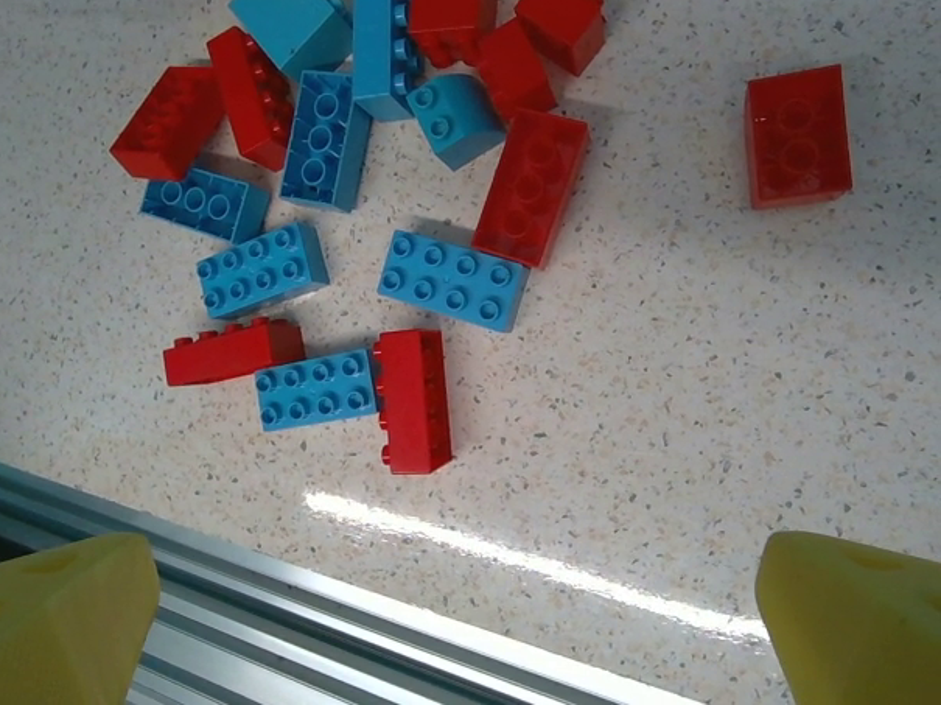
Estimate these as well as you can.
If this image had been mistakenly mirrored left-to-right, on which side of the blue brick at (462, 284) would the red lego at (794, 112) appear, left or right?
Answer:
left
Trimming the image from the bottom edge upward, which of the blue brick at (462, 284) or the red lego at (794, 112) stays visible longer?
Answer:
the red lego
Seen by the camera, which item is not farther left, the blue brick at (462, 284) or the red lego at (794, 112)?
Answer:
the red lego
